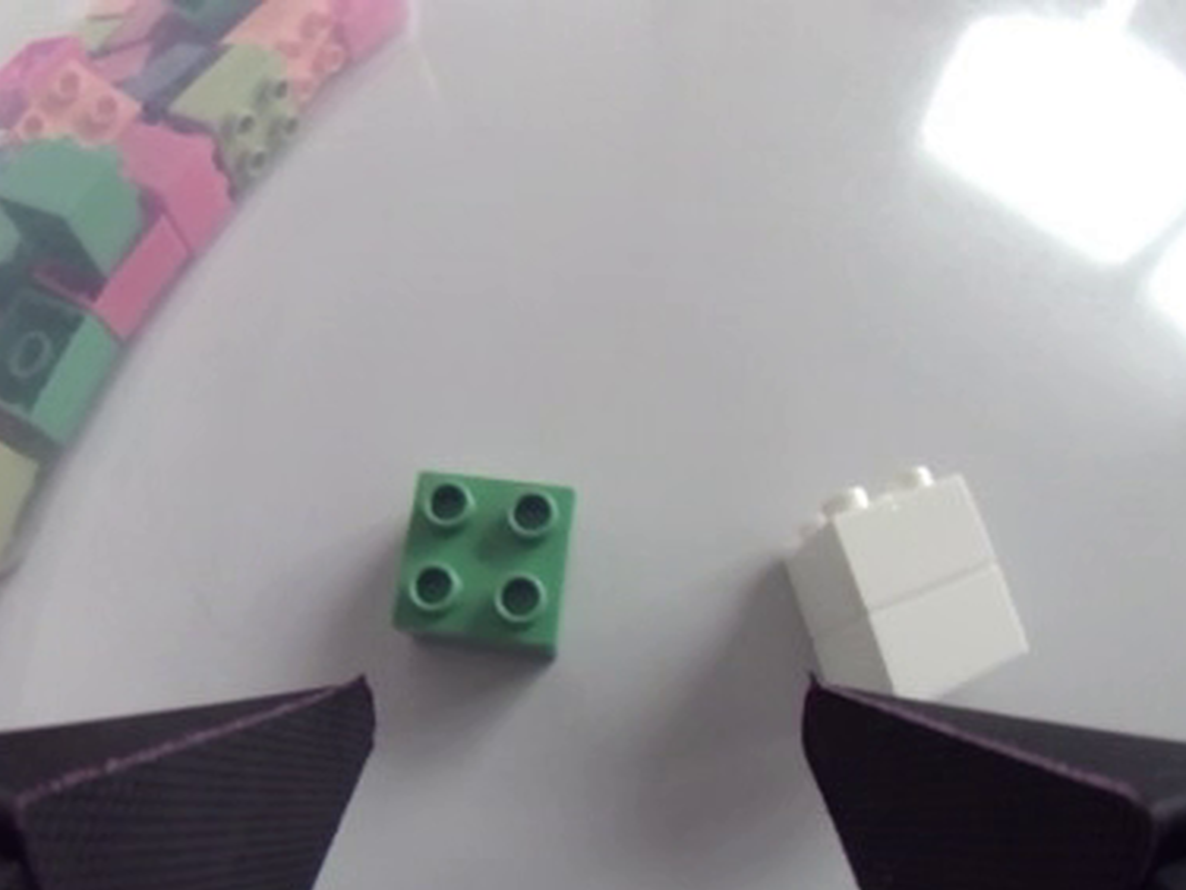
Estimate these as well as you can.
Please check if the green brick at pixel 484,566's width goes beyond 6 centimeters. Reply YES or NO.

NO

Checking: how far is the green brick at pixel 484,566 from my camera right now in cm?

about 13.2 centimeters

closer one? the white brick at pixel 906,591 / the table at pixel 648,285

the white brick

